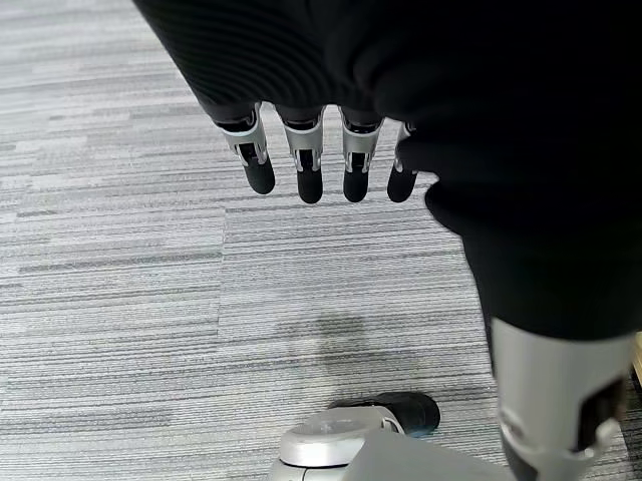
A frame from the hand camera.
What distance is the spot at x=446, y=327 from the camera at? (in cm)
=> 56.5 cm
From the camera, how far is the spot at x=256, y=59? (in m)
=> 0.073 m
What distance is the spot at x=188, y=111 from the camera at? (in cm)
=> 77.5 cm
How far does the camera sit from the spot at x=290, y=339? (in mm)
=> 555 mm
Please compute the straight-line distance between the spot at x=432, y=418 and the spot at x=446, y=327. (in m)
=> 0.155 m
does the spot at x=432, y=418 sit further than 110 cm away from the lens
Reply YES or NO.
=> NO
